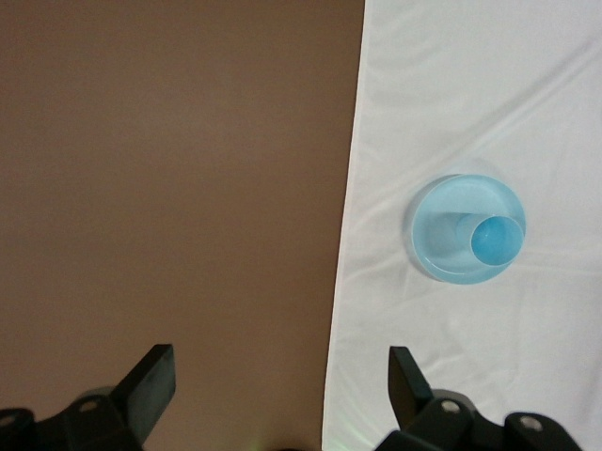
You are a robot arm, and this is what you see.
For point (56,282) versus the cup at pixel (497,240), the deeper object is point (56,282).
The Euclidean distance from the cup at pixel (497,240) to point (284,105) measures 39.1 centimeters.
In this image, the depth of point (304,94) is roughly 57.2 centimeters.
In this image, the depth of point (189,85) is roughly 57.6 centimeters.
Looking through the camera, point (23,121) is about 59.5 centimeters away.
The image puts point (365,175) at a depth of 59.2 centimeters.
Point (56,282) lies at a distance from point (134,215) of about 19.5 centimeters.
